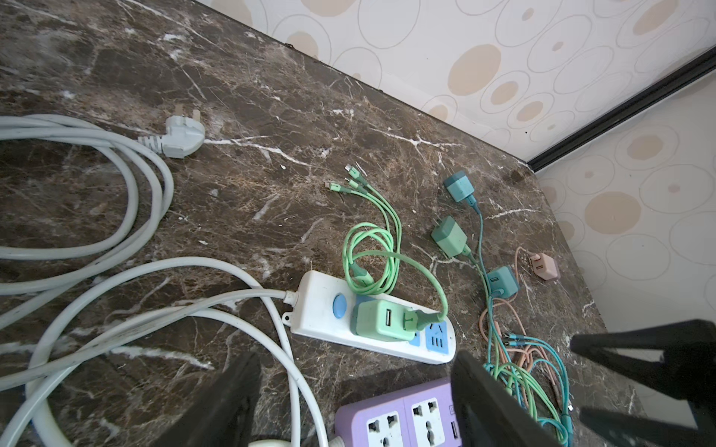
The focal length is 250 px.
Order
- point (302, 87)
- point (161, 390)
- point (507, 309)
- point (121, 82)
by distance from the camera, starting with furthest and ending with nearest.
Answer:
point (507, 309), point (302, 87), point (121, 82), point (161, 390)

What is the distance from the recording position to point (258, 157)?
0.290m

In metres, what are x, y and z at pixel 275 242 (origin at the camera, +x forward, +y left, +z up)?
(0.260, 0.083, -0.018)

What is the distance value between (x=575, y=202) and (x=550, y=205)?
2.37 inches

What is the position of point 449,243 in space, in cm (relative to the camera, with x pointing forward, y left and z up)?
(37.3, -14.1, -2.7)

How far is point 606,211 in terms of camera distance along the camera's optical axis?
0.654 metres

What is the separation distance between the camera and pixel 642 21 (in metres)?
0.462

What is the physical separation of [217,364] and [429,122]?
1.749 ft

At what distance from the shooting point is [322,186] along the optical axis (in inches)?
12.63

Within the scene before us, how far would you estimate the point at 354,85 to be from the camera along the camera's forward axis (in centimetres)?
45.0

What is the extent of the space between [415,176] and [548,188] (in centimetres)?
60.3

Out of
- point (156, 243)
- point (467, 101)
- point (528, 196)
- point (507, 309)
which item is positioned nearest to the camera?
point (156, 243)

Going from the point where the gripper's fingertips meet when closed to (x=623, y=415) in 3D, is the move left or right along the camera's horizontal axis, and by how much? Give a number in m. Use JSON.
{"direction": "right", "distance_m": 0.179}

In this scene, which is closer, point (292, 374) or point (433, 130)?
point (292, 374)

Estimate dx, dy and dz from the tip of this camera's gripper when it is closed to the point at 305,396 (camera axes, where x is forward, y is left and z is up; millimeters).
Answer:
(106, 38, -79)

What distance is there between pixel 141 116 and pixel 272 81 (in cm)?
16.7

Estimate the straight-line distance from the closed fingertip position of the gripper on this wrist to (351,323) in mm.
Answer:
144

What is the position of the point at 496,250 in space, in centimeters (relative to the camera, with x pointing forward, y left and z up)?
(46.8, -26.4, -4.8)

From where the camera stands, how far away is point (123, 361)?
0.172 meters

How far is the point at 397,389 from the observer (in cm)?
26.3

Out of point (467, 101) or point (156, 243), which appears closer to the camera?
point (156, 243)

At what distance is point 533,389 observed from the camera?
0.363m

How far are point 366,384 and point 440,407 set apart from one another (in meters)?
0.076

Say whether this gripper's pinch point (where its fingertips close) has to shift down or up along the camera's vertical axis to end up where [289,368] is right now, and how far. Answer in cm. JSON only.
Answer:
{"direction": "down", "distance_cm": 6.0}

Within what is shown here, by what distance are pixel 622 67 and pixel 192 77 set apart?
82.5 cm

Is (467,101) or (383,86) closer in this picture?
(383,86)

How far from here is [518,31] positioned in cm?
46.5
